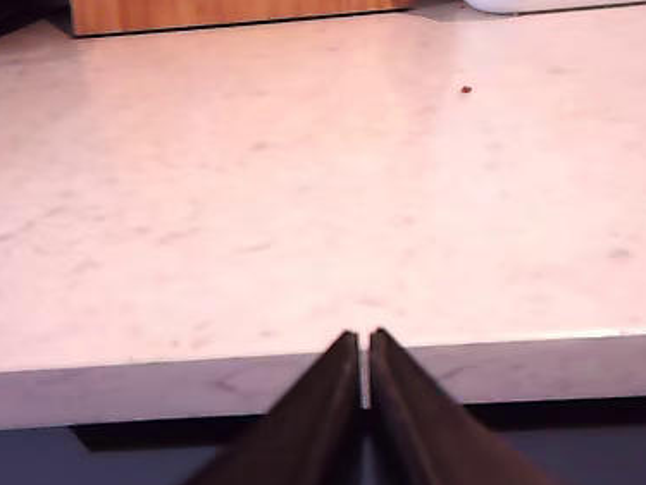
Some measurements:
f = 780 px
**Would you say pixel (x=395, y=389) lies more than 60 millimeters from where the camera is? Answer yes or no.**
yes

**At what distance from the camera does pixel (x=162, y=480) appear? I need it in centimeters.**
20.8 centimeters

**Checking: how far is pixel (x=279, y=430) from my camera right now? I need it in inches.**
3.8 inches

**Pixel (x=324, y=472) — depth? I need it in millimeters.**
93 millimeters

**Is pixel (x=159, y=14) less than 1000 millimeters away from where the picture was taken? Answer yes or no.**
yes

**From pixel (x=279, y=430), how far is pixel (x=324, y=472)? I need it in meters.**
0.008 meters

